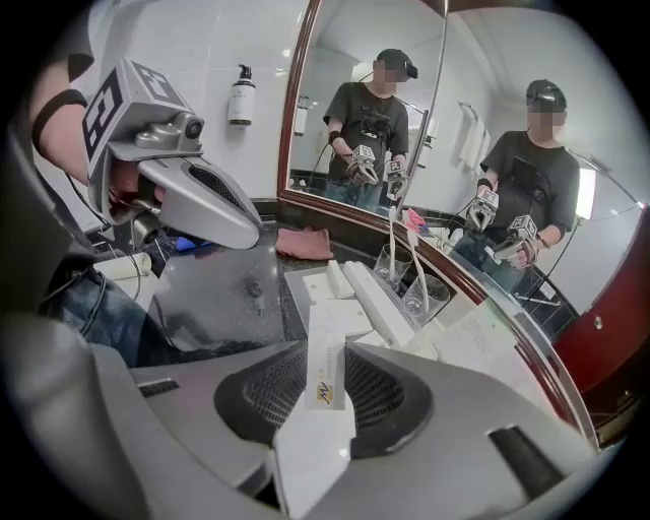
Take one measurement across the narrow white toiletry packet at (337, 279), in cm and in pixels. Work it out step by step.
True size: about 7.4 cm
Opposite edges: (329, 262), (346, 296)
Size in the image = sqrt((346 - 329)^2 + (296 - 262)^2) = 38 px
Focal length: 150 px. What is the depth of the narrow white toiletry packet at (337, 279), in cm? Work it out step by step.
Distance = focal length * true size / size in the image = 150 * 7.4 / 38 = 29.2 cm
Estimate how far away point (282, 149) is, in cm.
39.8
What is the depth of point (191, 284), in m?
0.273
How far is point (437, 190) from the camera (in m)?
0.848
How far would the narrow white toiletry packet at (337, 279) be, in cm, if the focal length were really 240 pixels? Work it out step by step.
Distance = focal length * true size / size in the image = 240 * 7.4 / 38 = 46.7 cm
